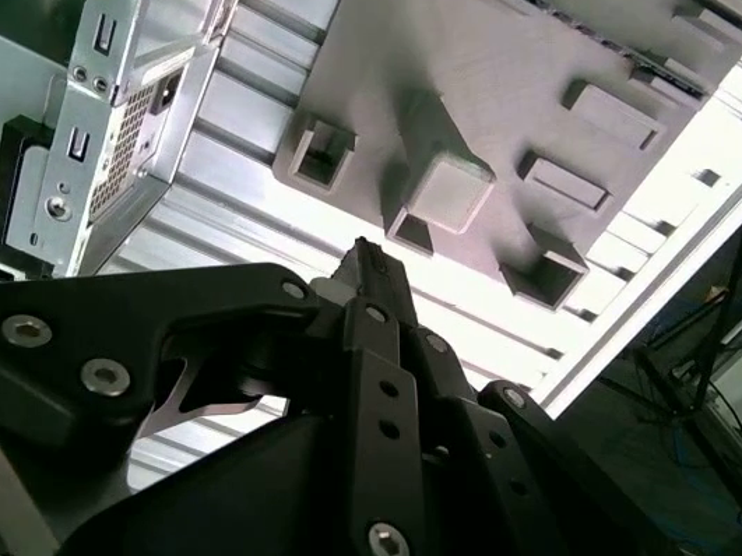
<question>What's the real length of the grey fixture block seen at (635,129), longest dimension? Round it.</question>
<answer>~0.06 metres</answer>
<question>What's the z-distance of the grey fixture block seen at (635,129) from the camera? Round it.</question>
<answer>~0.32 metres</answer>
